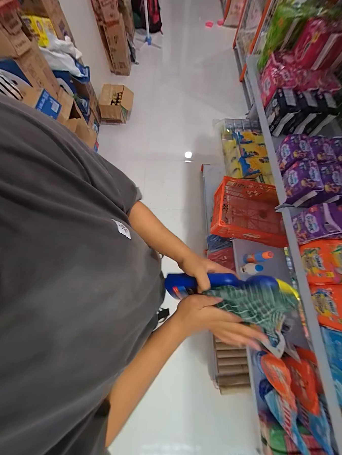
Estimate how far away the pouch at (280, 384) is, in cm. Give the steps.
Endpoints: (261, 356), (296, 410)
Real size ≈ 24.3 cm
Apparent size = √((296 - 261)² + (410 - 356)²) = 64 px
Focal length ≈ 150 px
Distance from the camera = focal length × real size / apparent size = 150 × 24.3 / 64 = 57.0 cm
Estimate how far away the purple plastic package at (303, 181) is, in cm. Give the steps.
Endpoints: (299, 160), (299, 206)
Real size ≈ 14.1 cm
Apparent size = 206 - 160 = 46 px
Distance from the camera = focal length × real size / apparent size = 150 × 14.1 / 46 = 46.0 cm
